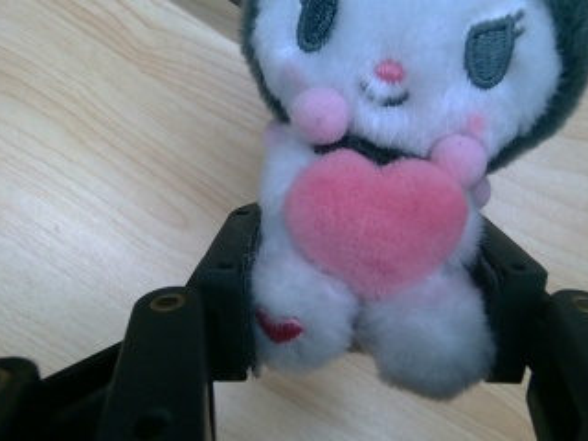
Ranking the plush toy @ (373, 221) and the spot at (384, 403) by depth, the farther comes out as the spot at (384, 403).
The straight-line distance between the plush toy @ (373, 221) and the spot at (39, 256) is 168 mm.
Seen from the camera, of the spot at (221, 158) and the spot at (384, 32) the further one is the spot at (221, 158).
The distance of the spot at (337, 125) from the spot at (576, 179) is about 176 mm.
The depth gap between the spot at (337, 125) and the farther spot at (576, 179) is 120 mm.
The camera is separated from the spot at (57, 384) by 63 mm.
